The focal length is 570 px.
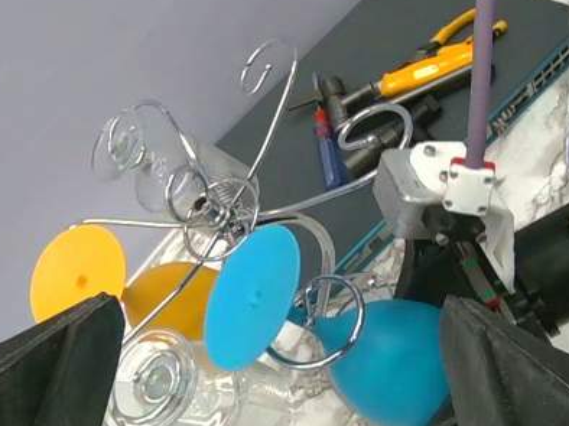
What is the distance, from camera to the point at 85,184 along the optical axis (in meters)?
0.733

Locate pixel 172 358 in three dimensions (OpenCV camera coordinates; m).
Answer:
(-0.060, 0.079, 0.304)

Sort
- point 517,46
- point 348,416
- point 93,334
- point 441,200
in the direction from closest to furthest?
point 93,334
point 441,200
point 348,416
point 517,46

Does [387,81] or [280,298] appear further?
[387,81]

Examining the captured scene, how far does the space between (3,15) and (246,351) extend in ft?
1.627

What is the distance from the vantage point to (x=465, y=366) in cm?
13.0

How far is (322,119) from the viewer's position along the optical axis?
71.1 centimetres

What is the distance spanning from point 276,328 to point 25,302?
624mm

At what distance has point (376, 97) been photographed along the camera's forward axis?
696mm

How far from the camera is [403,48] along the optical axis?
28.37 inches

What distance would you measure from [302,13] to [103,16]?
0.275 metres

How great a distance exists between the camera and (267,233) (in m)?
0.289

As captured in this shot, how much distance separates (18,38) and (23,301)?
349 millimetres

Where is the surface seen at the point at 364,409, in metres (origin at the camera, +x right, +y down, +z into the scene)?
(0.046, 0.113, 0.320)

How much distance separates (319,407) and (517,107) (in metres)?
0.402

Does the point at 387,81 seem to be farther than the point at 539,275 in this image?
Yes

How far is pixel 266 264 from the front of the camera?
11.00 inches

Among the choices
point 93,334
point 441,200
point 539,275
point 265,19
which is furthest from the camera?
point 265,19

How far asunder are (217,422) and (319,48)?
1.978 ft

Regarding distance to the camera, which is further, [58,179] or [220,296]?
[58,179]

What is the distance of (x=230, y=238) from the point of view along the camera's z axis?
340mm

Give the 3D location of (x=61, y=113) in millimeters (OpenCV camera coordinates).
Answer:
(-259, -115, 671)

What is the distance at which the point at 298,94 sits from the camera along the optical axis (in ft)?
2.540
